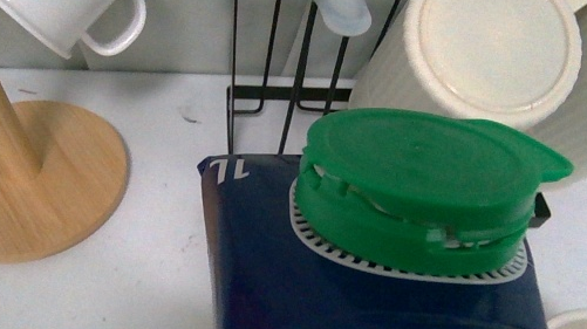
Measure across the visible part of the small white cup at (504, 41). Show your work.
True size ≈ 7.6 cm
Edges: (391, 27), (580, 52)
Size in pixels = sqrt((580 - 391)^2 + (52 - 27)^2) = 191 px
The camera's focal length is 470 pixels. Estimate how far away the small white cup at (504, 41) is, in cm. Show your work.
Depth = focal length * true size / size in pixels = 470 * 7.6 / 191 = 18.7 cm
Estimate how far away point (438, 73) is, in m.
0.18
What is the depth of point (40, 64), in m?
0.35
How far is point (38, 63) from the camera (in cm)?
35.1
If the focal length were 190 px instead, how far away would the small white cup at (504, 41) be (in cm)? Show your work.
Depth = focal length * true size / size in pixels = 190 * 7.6 / 191 = 7.6 cm
